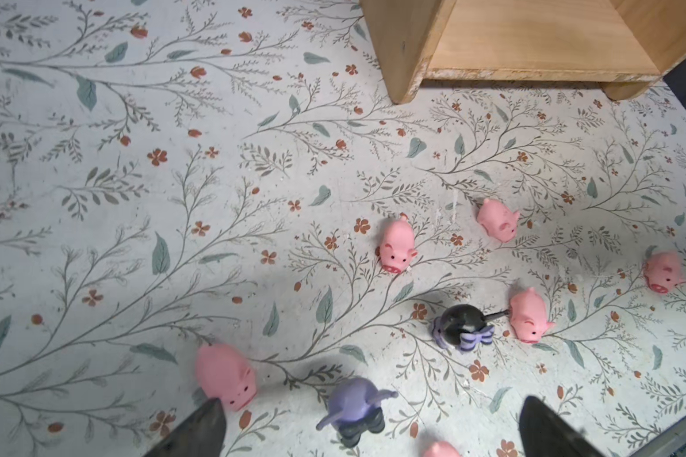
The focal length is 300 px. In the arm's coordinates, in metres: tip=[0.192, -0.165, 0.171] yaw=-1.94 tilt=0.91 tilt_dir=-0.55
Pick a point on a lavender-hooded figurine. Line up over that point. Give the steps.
Lavender-hooded figurine: pixel (356, 406)
Where the gripper would land: (328, 401)
Gap right in the image ≈ 0.017 m
Gap up in the image ≈ -0.003 m
Image right, in the arm's axes = (cos(yaw), sin(yaw)) = (cos(-1.94), sin(-1.94)) = (-0.361, -0.933)
Image up, in the arm's axes = (-sin(yaw), cos(yaw)) = (0.933, -0.361)
Move = gap right × image right + gap up × image up = 0.017 × (-0.361, -0.933) + (-0.003) × (0.933, -0.361) = (-0.009, -0.015) m
Target = tip + move = (0.192, -0.165) + (-0.009, -0.015) = (0.183, -0.180) m
Length of the move = √((-0.009)² + (-0.015)²) = 0.017 m
Already lined up (within 0.02 m)? 0.017 < 0.02, so yes
